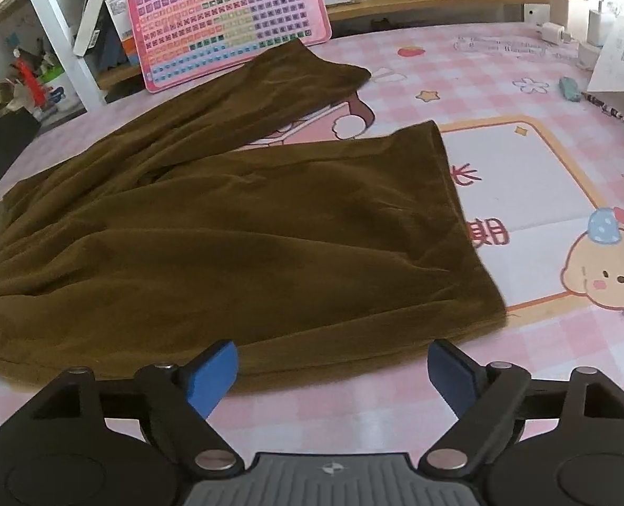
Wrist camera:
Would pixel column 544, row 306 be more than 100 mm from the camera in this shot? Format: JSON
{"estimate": true}
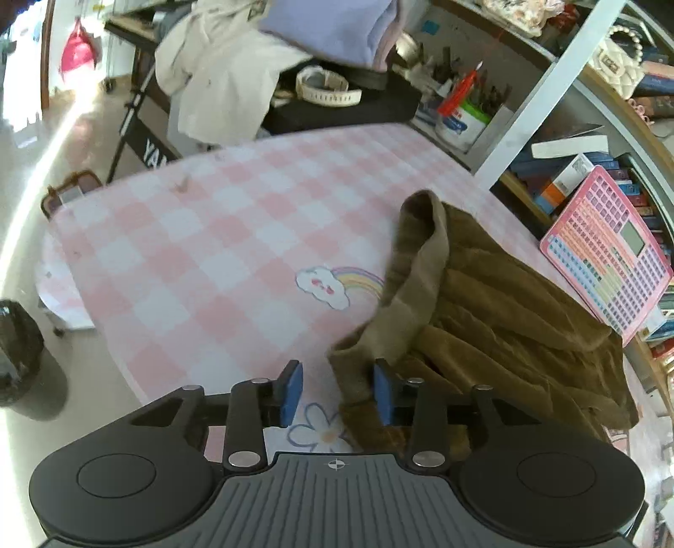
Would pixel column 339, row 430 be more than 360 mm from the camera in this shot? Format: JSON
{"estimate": false}
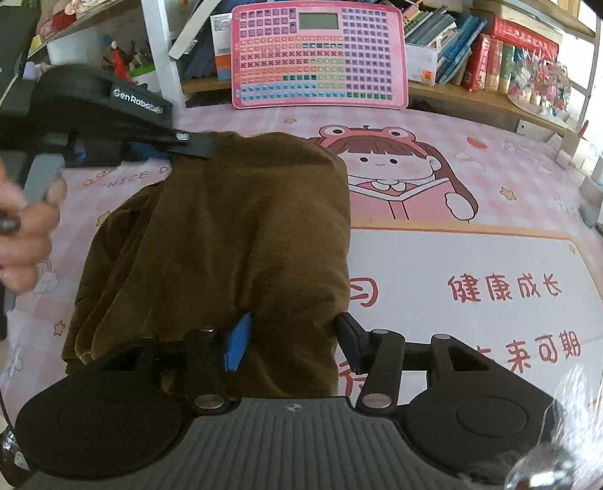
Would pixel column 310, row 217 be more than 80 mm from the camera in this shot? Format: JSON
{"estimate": true}
